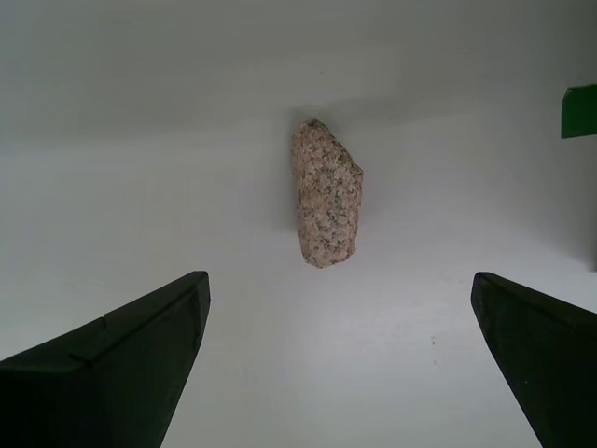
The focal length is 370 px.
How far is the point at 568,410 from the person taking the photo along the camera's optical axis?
0.238 feet

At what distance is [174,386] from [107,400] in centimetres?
2.5

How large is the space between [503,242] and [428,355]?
7.9 cm

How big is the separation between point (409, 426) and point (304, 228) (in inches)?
5.94

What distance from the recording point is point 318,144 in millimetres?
165

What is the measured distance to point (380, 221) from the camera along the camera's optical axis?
201mm

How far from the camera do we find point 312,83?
0.184 m

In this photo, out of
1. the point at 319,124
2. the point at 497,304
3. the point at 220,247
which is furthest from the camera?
the point at 220,247

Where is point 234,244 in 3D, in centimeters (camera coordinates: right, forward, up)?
(-4.0, 20.2, -0.8)

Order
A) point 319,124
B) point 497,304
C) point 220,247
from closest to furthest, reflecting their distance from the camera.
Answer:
point 497,304 < point 319,124 < point 220,247

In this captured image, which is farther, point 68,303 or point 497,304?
point 68,303

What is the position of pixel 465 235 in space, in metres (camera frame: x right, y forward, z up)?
(0.088, 0.204, -0.003)

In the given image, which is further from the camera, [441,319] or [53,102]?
[441,319]

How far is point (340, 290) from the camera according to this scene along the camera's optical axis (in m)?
0.210

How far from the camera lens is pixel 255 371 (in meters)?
0.220

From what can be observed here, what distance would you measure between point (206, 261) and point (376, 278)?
0.096 metres

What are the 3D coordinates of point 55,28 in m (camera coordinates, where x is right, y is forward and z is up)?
(-0.122, 0.176, 0.098)

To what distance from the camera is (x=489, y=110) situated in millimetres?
189

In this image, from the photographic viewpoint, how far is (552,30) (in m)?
0.181

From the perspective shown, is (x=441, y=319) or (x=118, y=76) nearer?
(x=118, y=76)

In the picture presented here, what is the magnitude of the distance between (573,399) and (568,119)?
0.567 ft

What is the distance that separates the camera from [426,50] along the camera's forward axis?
18.2cm

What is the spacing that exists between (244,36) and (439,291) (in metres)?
0.171
